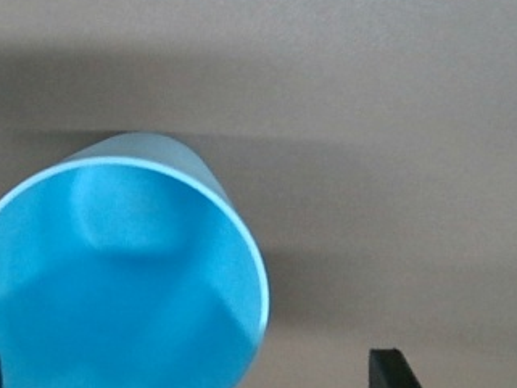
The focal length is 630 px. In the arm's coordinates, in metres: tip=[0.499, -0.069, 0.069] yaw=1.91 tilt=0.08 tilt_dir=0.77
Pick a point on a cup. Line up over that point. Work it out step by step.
Cup: at (116, 284)
Where the gripper would land: (191, 289)
Error right in the image ≈ -0.027 m
Error up in the image ≈ -0.005 m
Image right, in the arm's axes = (cos(yaw), sin(yaw)) = (cos(1.91), sin(1.91)) = (-0.333, 0.943)
Image up, in the arm's axes = (-sin(yaw), cos(yaw)) = (-0.943, -0.333)
Move = error right * image right + error up * image up = -0.027 * (-0.333, 0.943) + (-0.005) * (-0.943, -0.333) = (0.014, -0.024) m
New position = tip + move = (0.499, -0.069) + (0.014, -0.024) = (0.513, -0.093) m
Distance to move = sqrt(0.014^2 + (-0.024)^2) = 0.028 m
Already lined up (within 0.02 m)? 0.028 >= 0.02, so no
